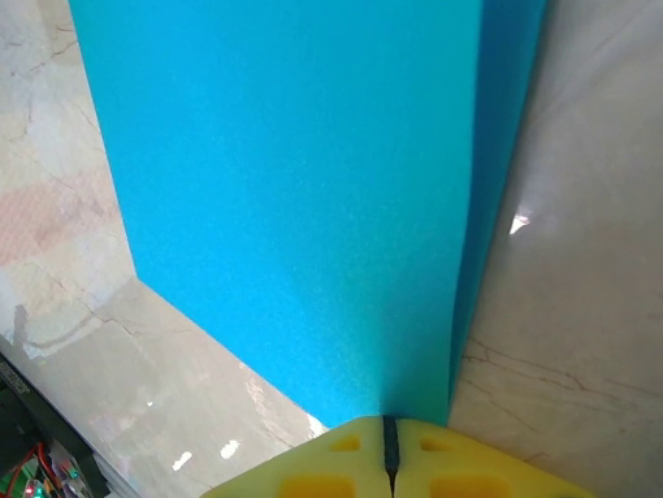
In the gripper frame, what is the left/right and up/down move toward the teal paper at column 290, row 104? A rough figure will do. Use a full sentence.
In the wrist camera view, aligning the jaws with the teal paper at column 290, row 104 takes a move of 1 in to the left and 2 in up.
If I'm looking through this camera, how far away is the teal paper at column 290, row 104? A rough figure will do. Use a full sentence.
The picture puts the teal paper at column 290, row 104 at a depth of 3 in.
